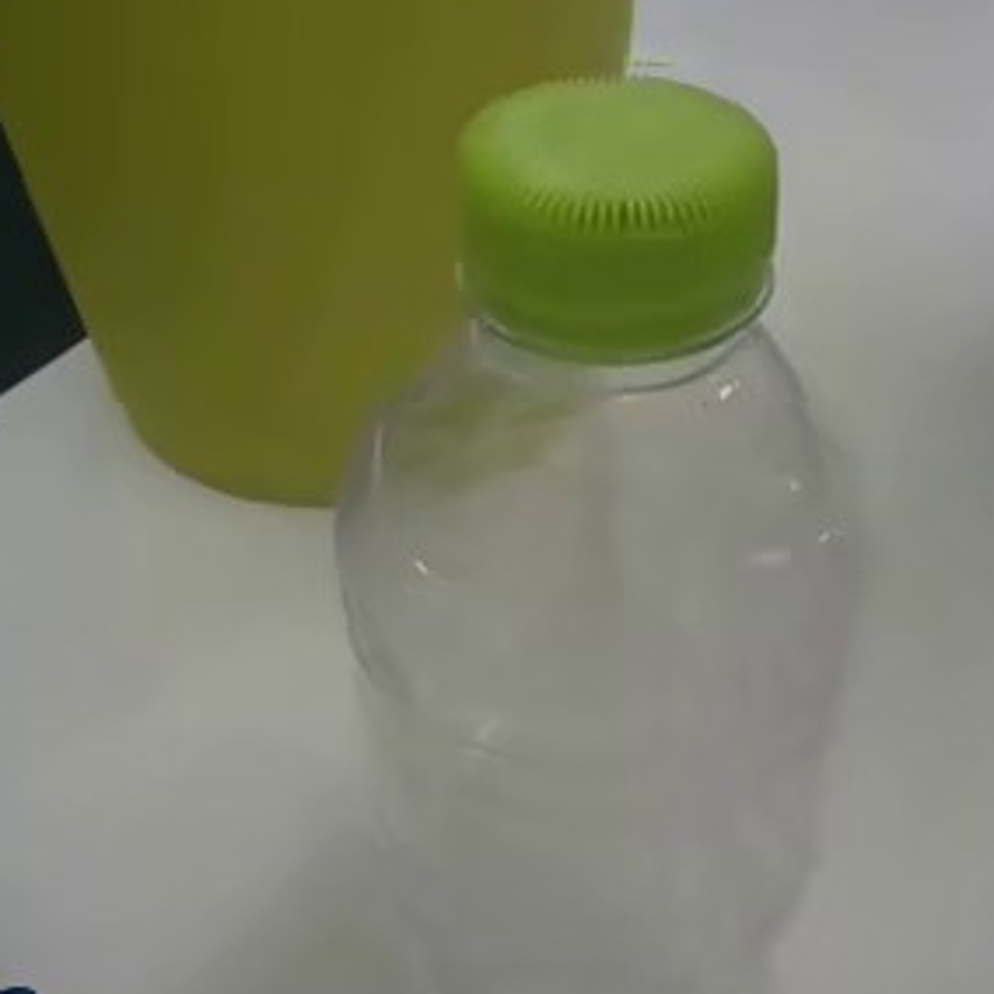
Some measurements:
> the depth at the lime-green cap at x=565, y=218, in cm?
12.3 centimeters from the camera.
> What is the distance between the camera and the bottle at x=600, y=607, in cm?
Maybe 14.5 centimeters.
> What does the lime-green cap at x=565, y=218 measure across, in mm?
Maybe 29 millimeters.
